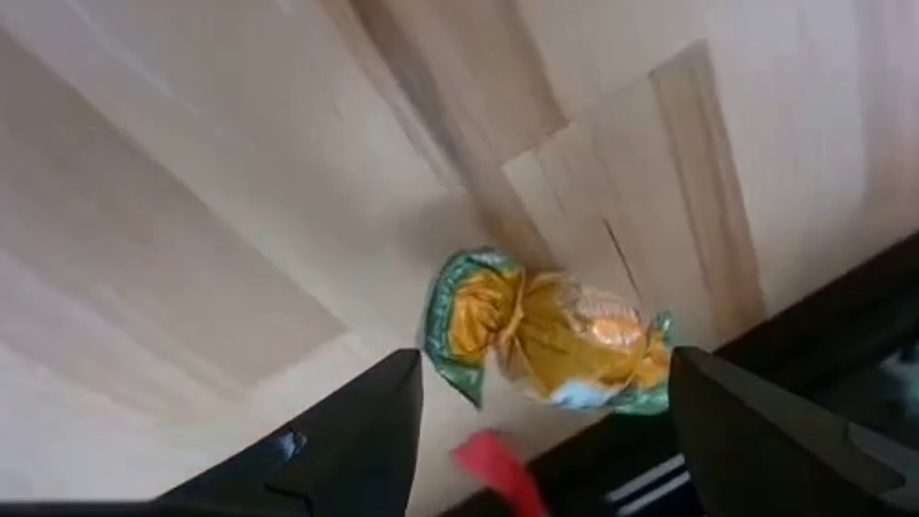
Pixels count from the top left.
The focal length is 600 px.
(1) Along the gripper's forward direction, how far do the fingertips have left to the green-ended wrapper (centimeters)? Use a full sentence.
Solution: Along the tool axis, the green-ended wrapper sits beyond the tool tip by 0.7 centimeters.
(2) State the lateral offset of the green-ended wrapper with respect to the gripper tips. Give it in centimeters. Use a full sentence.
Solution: The lateral shift required before the jaws line up with the green-ended wrapper is 0.3 centimeters left.
